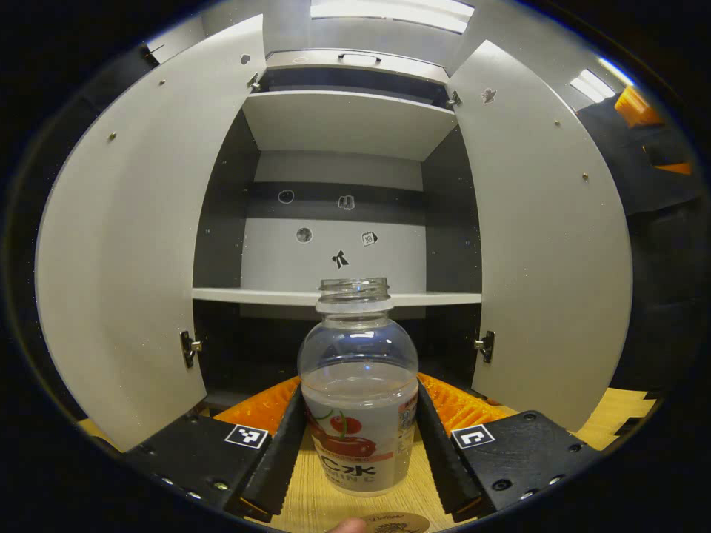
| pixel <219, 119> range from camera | 26 cm. |
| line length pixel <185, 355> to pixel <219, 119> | 40 cm. |
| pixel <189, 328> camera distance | 26 cm. |
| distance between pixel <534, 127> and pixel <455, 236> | 31 cm. |
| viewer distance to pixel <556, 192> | 20 cm. |
